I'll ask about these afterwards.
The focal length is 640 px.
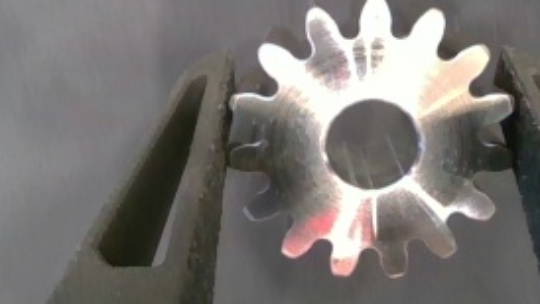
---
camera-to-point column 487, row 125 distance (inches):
4
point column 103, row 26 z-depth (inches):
8
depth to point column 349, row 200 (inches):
4
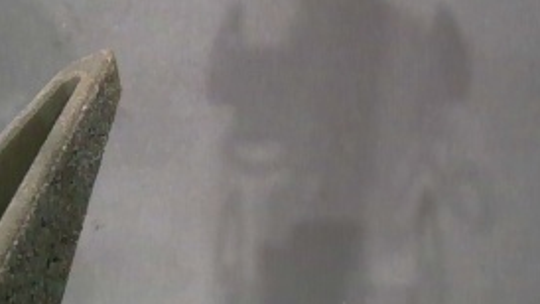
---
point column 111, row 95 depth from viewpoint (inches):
5
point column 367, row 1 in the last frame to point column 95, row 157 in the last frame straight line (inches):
9
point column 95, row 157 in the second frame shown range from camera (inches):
5
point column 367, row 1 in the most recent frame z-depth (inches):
12
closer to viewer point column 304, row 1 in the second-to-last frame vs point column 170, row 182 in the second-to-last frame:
point column 170, row 182 in the second-to-last frame
